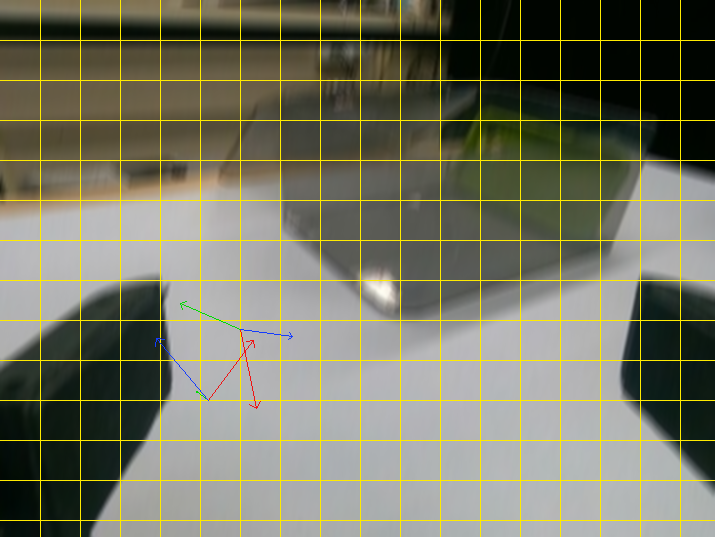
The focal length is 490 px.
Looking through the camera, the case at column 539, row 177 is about 29.2 cm away.
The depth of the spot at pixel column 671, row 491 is 19.5 cm.
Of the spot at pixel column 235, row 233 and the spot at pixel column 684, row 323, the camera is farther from the spot at pixel column 235, row 233.
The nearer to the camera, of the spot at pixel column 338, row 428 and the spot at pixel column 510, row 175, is the spot at pixel column 338, row 428.
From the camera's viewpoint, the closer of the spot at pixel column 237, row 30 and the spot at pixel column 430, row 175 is the spot at pixel column 430, row 175.
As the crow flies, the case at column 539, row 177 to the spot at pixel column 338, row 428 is 18.8 cm.
